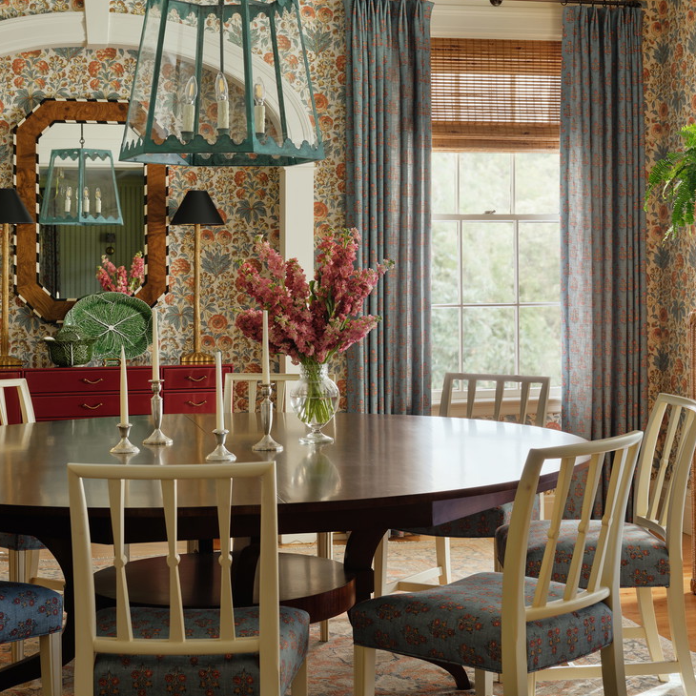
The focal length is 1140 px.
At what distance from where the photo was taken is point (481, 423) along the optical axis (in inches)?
153

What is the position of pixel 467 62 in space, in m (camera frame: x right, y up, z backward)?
(0.61, 1.46, -5.92)

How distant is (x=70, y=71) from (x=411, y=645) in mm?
4042

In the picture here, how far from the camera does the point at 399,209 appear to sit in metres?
5.73

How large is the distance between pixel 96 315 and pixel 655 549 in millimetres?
3212

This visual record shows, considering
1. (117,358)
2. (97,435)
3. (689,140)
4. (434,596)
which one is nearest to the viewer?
(434,596)

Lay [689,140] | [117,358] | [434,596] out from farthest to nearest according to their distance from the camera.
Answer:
1. [117,358]
2. [689,140]
3. [434,596]

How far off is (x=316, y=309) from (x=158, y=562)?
0.91 meters

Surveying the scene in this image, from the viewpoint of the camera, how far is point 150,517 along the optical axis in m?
2.44

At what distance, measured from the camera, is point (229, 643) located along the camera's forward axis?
2218 mm

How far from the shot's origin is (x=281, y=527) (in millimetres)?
2489

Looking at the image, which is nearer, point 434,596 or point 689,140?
point 434,596

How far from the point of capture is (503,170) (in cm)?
613

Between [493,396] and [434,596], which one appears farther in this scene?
[493,396]

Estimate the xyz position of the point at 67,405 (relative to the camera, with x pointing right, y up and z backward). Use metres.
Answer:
(-1.31, -0.27, -5.28)

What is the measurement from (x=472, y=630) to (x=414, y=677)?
1.26 meters

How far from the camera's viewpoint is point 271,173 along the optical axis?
19.6 feet

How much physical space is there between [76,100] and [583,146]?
2.56m

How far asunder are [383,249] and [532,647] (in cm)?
345

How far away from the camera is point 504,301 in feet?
20.3

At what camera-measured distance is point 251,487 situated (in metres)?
2.67

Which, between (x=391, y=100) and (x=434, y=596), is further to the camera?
(x=391, y=100)

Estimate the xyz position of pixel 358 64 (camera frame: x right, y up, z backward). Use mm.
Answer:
(53, 1388, -5658)
